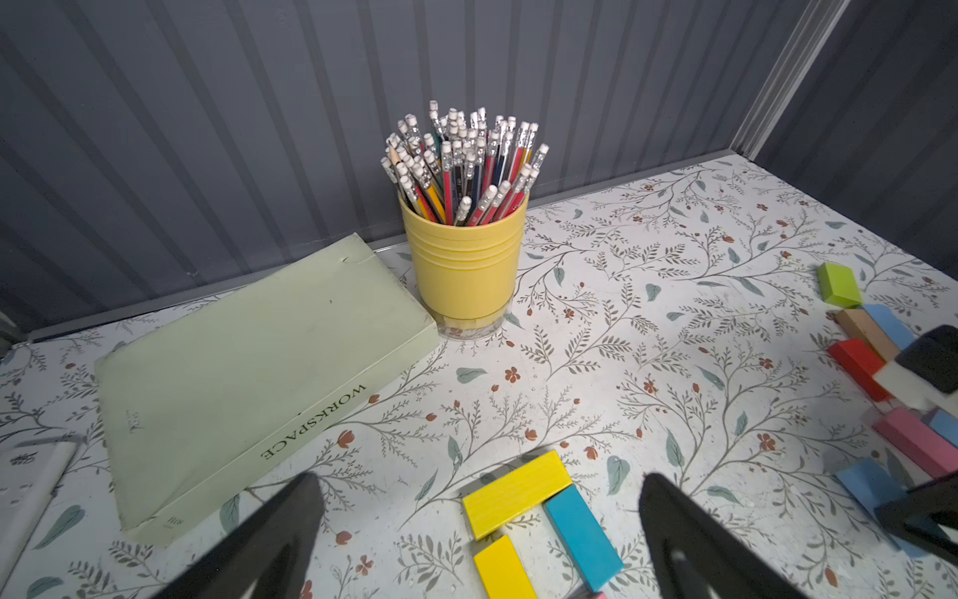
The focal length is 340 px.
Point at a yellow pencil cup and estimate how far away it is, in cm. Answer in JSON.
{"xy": [464, 258], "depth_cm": 28.3}
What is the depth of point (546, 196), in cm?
59.7
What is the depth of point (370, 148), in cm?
42.8
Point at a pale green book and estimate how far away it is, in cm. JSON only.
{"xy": [221, 392], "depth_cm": 29.8}
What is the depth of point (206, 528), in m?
0.270
